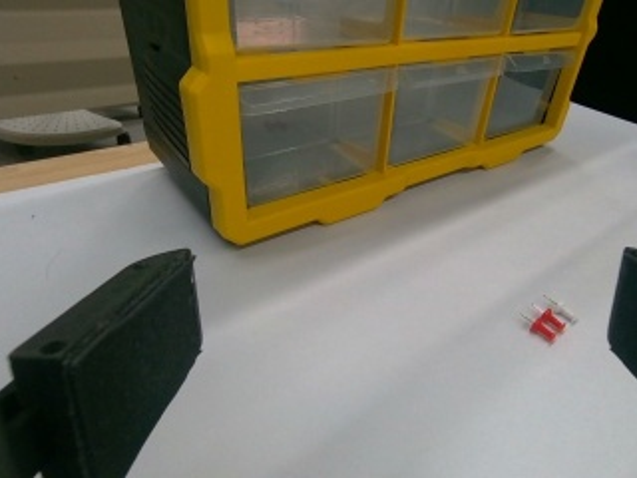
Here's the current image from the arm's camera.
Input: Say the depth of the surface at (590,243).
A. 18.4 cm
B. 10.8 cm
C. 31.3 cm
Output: C
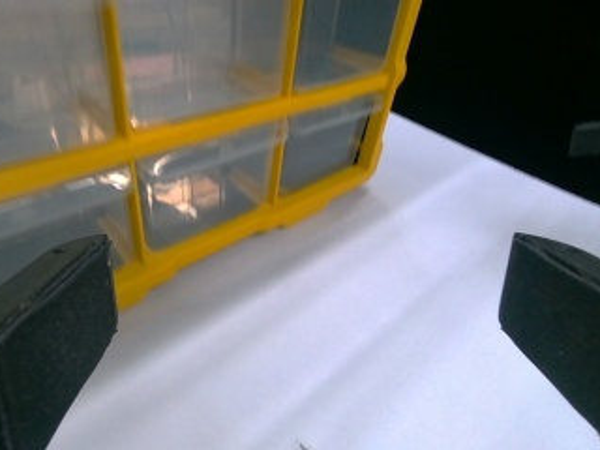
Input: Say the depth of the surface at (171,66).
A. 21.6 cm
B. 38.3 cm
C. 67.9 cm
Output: A
